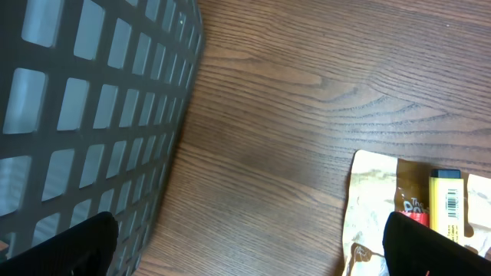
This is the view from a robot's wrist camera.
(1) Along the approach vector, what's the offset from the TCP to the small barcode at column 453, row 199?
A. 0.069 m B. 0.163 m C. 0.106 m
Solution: C.
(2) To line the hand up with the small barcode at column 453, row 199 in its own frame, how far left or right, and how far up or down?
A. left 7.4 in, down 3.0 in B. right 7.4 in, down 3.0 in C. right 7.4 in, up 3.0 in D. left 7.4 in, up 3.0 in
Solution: B.
